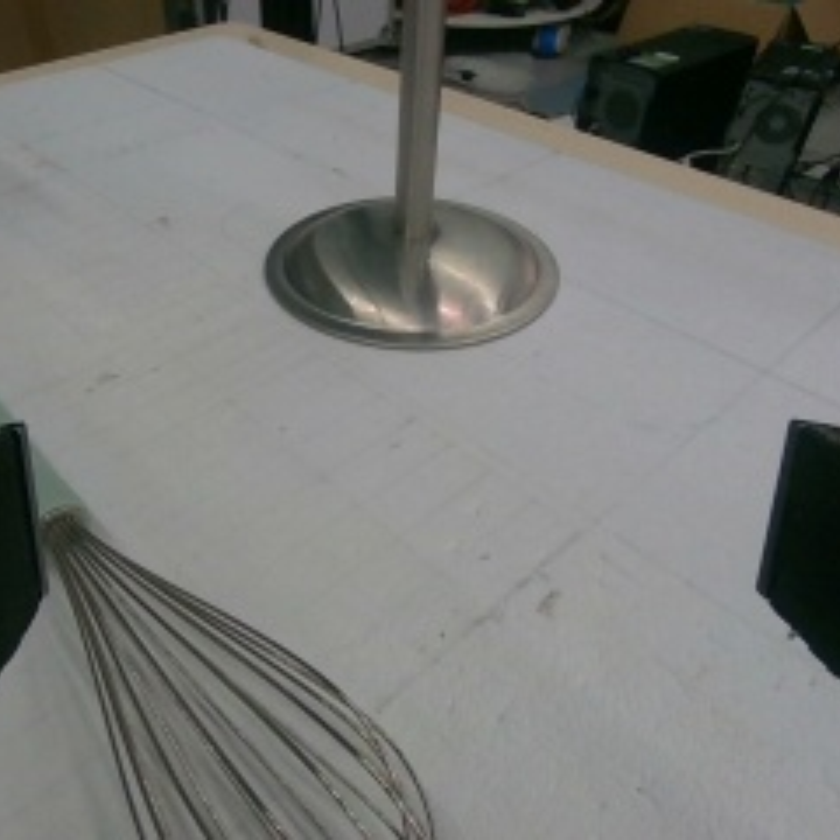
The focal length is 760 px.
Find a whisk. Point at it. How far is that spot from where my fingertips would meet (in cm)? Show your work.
Where the fingertips would meet: at (378, 463), depth ~ 11.2 cm
Whisk: at (253, 757), depth ~ 20.2 cm
Ahead = object depth - fingertip depth = 20.2 - 11.2 = 9.0 cm
Right of the fingertips ~ -2.6 cm
Down from the fingertips ~ 8.4 cm
Total distance = sqrt(ahead**2 + right**2 + down**2) = sqrt(9.0**2 + (-2.6)**2 + 8.4**2) = 12.6 cm
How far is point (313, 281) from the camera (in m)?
0.376
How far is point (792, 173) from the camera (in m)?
1.578
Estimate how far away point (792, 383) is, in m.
0.313
